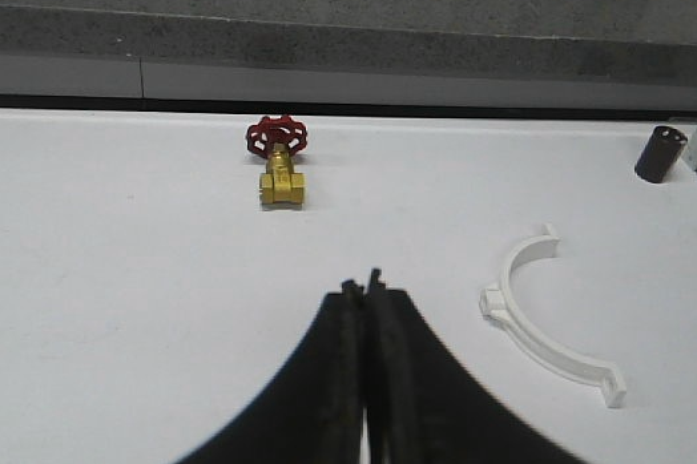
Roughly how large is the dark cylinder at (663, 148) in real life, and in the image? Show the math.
True size ~ 5.2 cm
Endpoints: (646, 180), (674, 129)
Size in pixels = sqrt((674 - 646)**2 + (180 - 129)**2) = 58 px
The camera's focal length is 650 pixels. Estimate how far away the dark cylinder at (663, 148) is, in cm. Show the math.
Depth = focal length * true size / size in pixels = 650 * 5.2 / 58 = 58.3 cm
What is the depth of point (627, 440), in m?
0.401
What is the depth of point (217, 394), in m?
0.388
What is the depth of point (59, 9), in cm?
52.1
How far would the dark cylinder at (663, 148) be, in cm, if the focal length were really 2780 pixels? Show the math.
Depth = focal length * true size / size in pixels = 2780 * 5.2 / 58 = 249.2 cm
